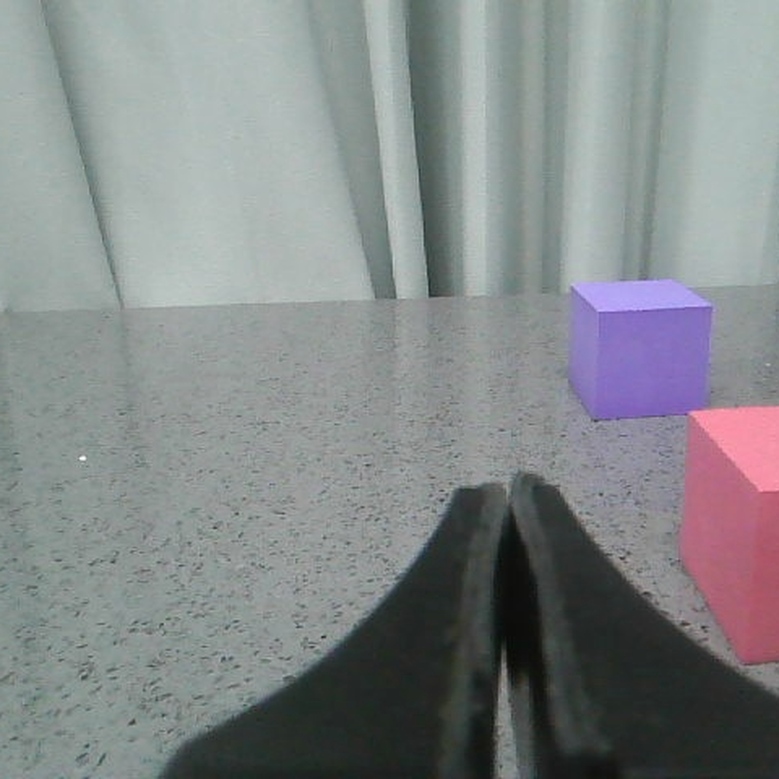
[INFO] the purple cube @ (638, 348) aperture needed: 8 centimetres
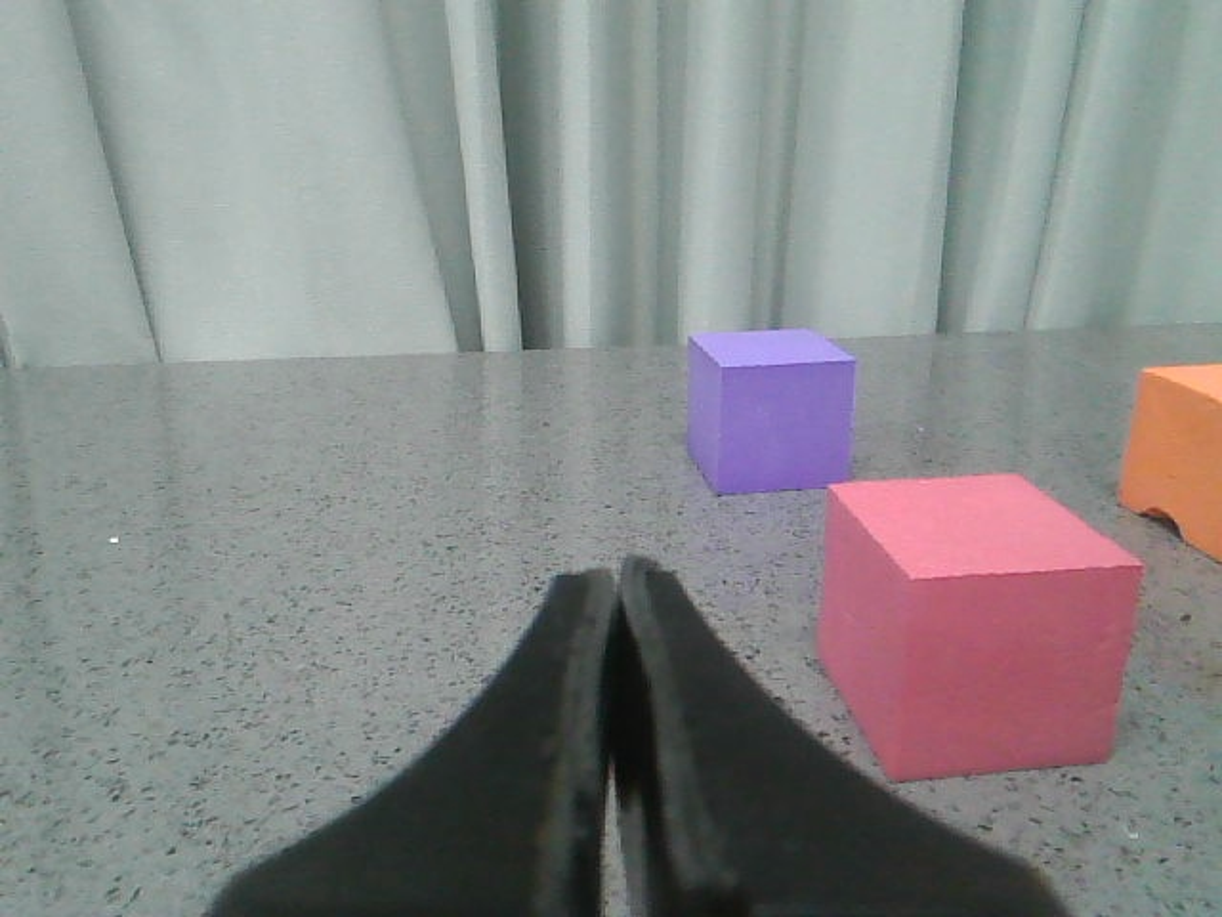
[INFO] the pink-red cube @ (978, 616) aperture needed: 9 centimetres
